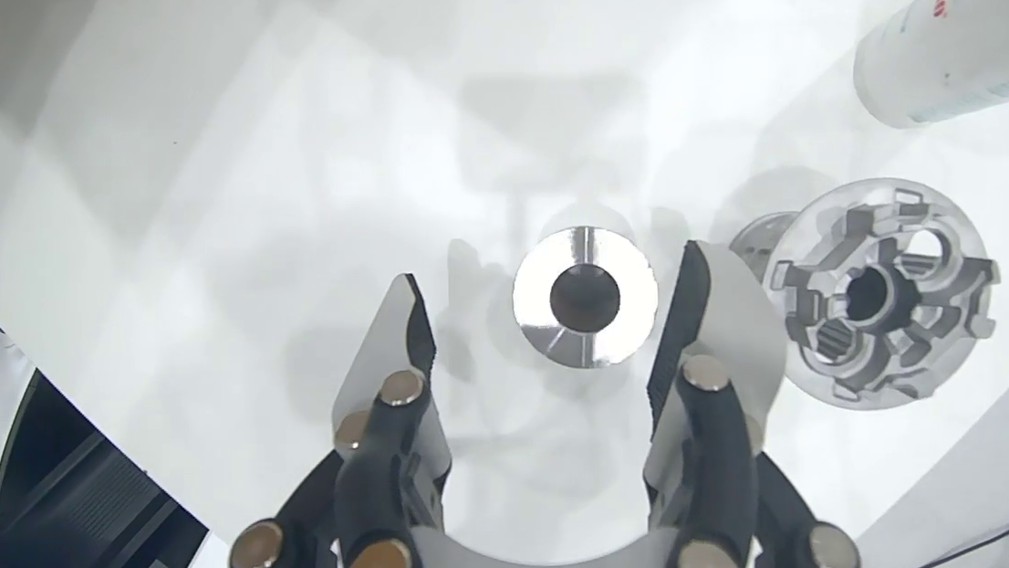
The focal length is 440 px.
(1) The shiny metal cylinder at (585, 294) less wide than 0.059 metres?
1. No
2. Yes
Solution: 2.
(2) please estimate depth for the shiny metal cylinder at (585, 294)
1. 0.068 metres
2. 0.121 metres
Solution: 2.
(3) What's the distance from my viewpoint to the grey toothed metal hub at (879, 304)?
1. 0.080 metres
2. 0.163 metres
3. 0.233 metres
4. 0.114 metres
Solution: 4.
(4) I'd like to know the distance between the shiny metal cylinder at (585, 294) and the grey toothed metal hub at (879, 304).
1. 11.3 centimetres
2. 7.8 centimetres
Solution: 2.
